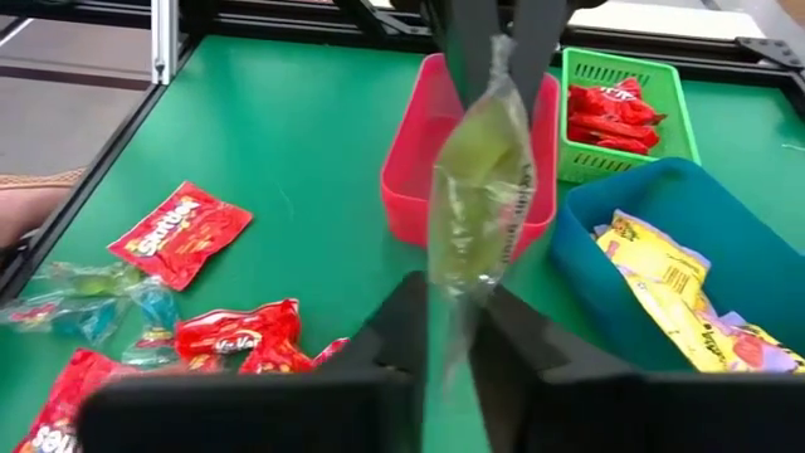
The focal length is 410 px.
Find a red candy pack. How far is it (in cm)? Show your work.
Pixel: (191, 227)
Edge pixels: (143, 270), (216, 198)
Apparent size = √((216 - 143)² + (270 - 198)²) = 103 px
Real size ≈ 8.1 cm
Distance from the camera = focal length × real size / apparent size = 410 × 8.1 / 103 = 32.2 cm
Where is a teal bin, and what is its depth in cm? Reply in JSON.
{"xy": [667, 190], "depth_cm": 33.8}
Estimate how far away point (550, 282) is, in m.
0.328
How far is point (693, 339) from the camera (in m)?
0.241
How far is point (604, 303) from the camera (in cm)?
28.3
